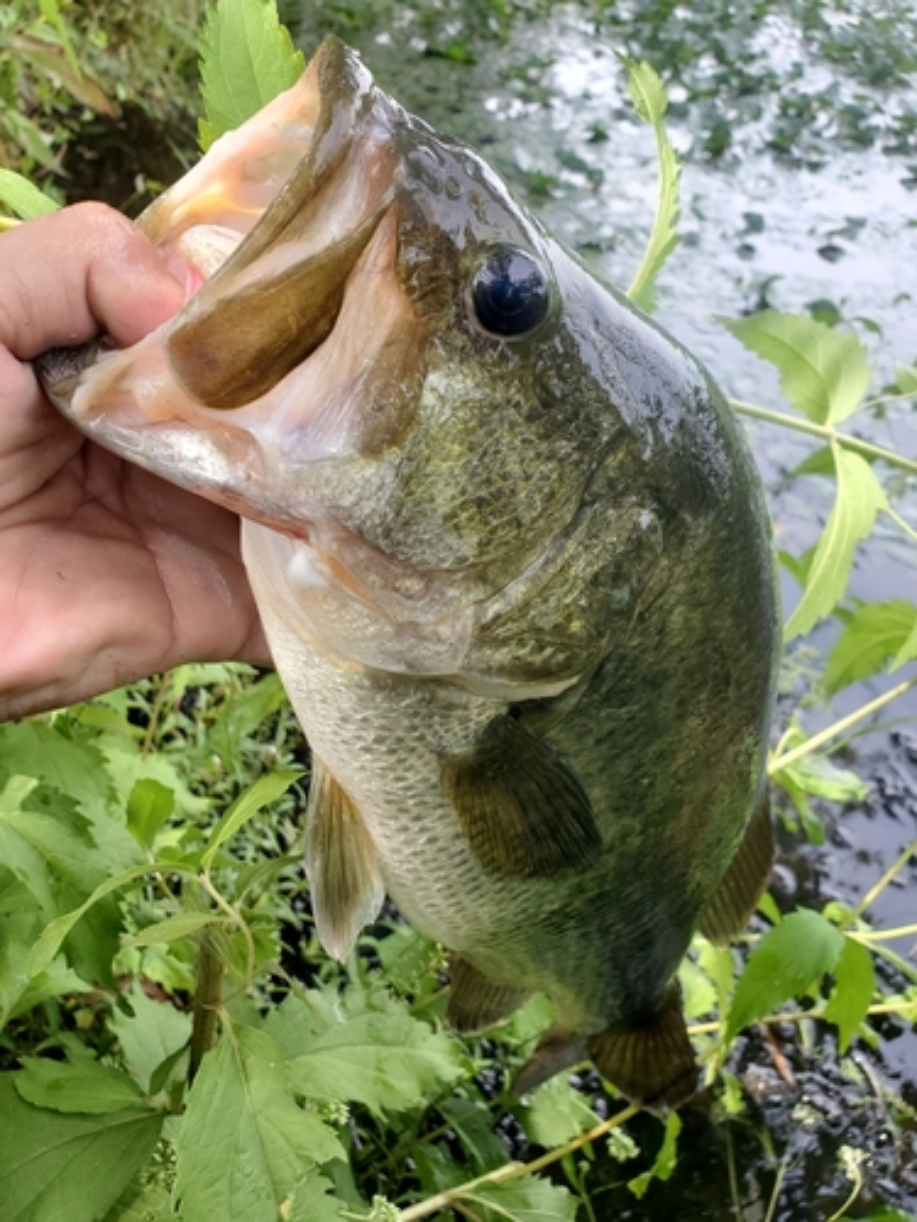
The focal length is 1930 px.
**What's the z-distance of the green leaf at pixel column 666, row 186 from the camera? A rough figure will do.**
It's 63 centimeters away.

